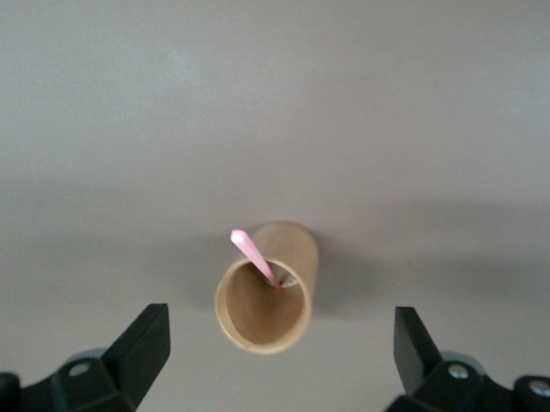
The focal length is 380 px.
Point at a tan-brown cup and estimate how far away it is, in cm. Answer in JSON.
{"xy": [265, 320], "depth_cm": 37.4}
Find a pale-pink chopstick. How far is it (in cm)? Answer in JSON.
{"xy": [241, 238], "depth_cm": 23.0}
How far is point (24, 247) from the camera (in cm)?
45.8
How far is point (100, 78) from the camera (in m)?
0.421
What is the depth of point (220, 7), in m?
0.402
